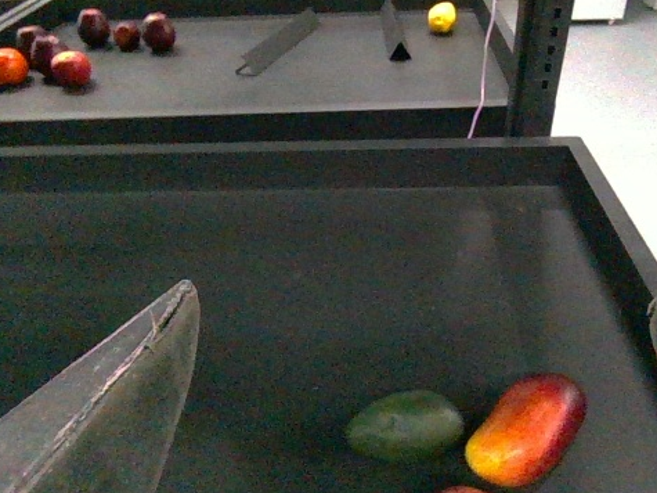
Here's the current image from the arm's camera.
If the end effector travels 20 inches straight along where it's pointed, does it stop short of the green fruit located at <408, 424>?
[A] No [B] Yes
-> A
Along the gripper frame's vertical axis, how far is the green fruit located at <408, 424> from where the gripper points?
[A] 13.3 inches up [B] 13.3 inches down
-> B
